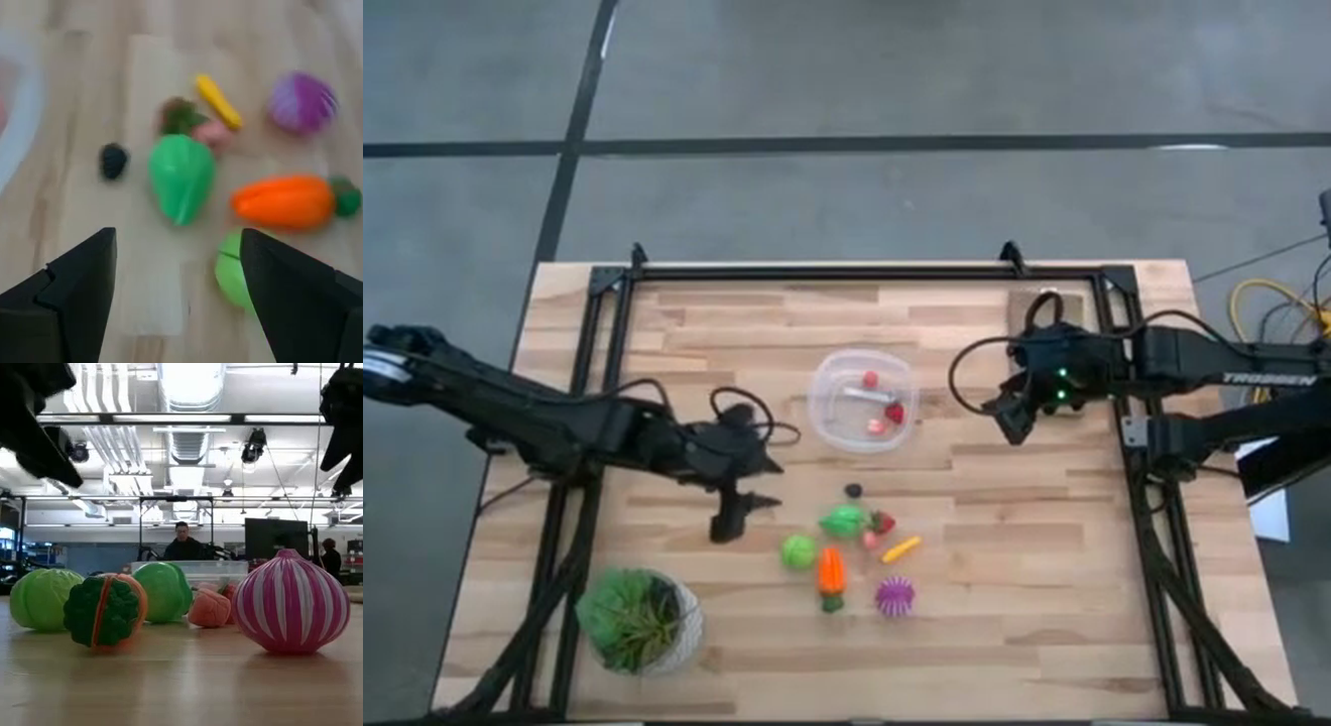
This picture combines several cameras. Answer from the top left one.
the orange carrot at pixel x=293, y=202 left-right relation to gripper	right
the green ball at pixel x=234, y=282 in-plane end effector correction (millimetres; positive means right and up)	+42, -70
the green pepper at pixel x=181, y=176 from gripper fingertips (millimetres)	114
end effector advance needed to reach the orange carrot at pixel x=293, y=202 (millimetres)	112
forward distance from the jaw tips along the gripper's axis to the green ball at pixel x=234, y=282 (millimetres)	73
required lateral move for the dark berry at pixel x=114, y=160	left
